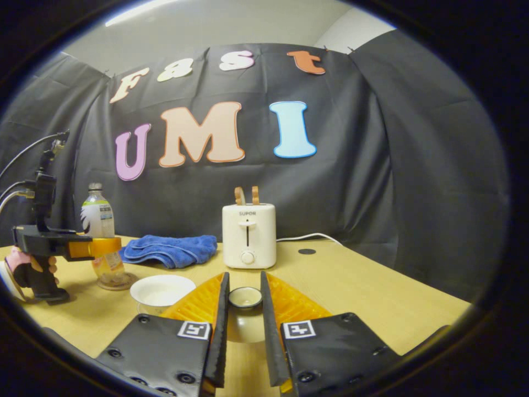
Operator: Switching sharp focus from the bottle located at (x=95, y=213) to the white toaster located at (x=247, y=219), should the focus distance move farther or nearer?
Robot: Farther
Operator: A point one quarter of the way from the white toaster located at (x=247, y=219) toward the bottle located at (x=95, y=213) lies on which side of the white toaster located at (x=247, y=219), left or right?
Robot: Left
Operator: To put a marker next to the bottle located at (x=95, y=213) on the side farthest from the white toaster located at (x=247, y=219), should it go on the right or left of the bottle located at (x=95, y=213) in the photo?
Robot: Left
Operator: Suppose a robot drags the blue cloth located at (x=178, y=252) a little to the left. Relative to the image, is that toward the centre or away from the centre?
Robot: Away from the centre
